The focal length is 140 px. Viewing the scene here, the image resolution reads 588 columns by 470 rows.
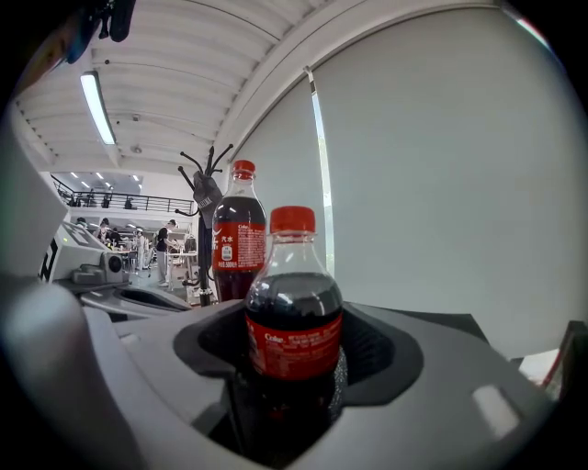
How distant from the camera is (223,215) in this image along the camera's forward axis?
0.13 m

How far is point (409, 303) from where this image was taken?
364mm

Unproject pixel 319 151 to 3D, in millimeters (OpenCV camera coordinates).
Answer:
(130, -449, 675)

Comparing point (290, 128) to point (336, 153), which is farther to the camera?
point (290, 128)

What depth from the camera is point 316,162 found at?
0.69 m

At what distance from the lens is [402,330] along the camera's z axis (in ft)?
0.17

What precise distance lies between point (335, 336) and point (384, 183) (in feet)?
1.78

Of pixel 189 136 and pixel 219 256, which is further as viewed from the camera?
pixel 189 136

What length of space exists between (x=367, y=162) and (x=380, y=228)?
0.27m

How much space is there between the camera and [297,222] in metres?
0.10

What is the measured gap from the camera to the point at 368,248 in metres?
0.49

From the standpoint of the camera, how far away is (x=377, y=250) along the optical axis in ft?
1.52

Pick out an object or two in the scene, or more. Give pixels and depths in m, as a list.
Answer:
- small cola bottle (295, 316): 0.072 m

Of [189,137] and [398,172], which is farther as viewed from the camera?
[189,137]

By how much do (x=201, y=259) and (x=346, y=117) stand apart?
1.00m

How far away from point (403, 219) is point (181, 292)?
3515 millimetres

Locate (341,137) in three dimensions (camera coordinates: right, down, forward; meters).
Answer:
(0.225, -0.473, 0.576)

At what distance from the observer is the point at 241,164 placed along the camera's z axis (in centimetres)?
15.3
